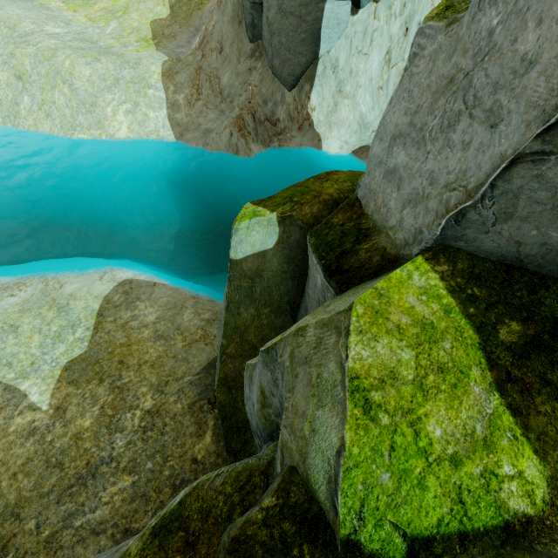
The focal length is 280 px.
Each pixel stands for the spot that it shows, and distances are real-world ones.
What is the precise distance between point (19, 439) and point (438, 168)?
12252mm

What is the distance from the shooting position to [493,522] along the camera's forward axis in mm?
2014

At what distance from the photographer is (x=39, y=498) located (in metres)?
7.34

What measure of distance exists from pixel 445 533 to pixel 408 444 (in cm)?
56

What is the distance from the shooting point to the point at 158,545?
258 centimetres

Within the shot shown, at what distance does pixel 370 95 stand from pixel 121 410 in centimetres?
2224

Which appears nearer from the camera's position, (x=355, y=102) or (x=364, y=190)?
(x=364, y=190)

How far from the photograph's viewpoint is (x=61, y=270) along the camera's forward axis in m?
12.7

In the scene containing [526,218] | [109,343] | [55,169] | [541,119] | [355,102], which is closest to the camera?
[541,119]

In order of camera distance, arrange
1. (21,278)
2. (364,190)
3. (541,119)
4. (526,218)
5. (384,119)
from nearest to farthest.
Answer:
1. (541,119)
2. (526,218)
3. (384,119)
4. (364,190)
5. (21,278)

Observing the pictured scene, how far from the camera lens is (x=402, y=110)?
442cm

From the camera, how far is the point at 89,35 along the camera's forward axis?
2380 cm

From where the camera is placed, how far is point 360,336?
9.16 ft

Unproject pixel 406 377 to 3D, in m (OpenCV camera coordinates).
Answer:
(1.17, 0.91, 2.56)

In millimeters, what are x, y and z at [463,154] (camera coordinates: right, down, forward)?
(2001, -1348, 3027)

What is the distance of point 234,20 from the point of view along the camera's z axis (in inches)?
741

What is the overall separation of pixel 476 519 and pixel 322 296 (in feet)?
11.0

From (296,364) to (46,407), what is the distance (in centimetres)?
971

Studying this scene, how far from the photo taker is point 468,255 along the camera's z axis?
3.23 metres

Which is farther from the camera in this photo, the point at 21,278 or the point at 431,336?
the point at 21,278

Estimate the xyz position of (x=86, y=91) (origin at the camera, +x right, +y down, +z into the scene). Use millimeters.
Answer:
(-14137, -13752, 20516)

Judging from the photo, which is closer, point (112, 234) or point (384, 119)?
point (384, 119)

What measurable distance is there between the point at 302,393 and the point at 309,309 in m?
3.13
